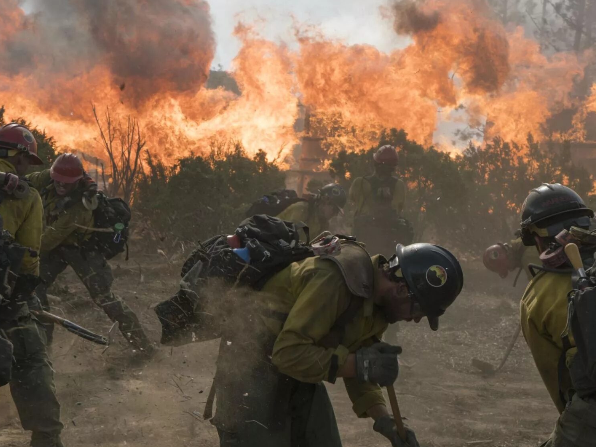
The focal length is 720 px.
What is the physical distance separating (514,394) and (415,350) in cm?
198

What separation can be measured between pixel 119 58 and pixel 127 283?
695cm

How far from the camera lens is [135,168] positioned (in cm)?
1429

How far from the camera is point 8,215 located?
4.91 m

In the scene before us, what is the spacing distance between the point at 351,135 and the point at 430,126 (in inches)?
79.3

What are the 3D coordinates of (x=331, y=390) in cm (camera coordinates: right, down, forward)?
(34, 169, 733)

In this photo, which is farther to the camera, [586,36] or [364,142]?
[586,36]

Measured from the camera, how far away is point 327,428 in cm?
350

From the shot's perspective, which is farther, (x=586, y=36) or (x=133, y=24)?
(x=586, y=36)

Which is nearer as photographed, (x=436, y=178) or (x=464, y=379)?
(x=464, y=379)

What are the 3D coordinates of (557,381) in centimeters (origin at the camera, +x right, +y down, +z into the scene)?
(119, 72, 336)

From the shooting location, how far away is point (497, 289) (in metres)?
13.4

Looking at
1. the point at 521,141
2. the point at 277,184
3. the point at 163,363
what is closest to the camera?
the point at 163,363

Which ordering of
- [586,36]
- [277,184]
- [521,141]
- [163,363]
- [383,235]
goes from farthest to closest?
1. [586,36]
2. [521,141]
3. [277,184]
4. [383,235]
5. [163,363]

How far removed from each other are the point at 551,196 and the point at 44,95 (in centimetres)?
1376

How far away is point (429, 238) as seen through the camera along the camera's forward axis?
1586cm

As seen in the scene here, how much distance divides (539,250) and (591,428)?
114cm

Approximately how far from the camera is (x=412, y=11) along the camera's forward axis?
62.1 ft

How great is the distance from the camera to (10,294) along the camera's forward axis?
495cm

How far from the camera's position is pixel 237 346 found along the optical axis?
346 centimetres

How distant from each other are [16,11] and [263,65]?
6120 mm

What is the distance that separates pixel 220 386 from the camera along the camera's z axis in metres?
3.46

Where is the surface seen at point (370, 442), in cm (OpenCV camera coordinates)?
(59, 179, 592)
